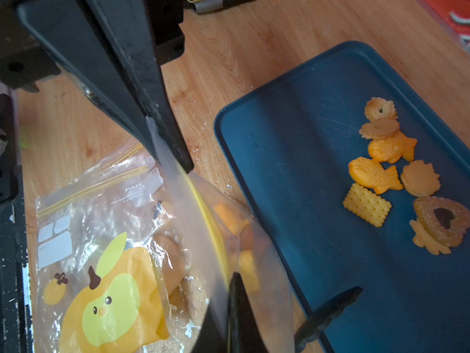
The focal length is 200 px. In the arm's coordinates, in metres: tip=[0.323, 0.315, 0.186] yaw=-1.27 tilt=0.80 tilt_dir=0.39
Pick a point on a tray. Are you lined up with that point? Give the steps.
Tray: at (288, 152)
Where the gripper would land if lowered vertically: (241, 259)
Error right in the image ≈ 0.068 m
Error up in the image ≈ 0.133 m
Image right, in the arm's axes = (cos(yaw), sin(yaw)) = (cos(-1.27), sin(-1.27)) = (0.296, -0.955)
Image up, in the arm's axes = (-sin(yaw), cos(yaw)) = (0.955, 0.296)
Move = error right × image right + error up × image up = 0.068 × (0.296, -0.955) + 0.133 × (0.955, 0.296) = (0.147, -0.026) m
Goal = tip + move = (0.323, 0.315) + (0.147, -0.026) = (0.470, 0.289) m
Distance to move = √(0.147² + (-0.026)²) = 0.149 m
Lined up (within 0.02 m)? 0.149 ≥ 0.02, so no
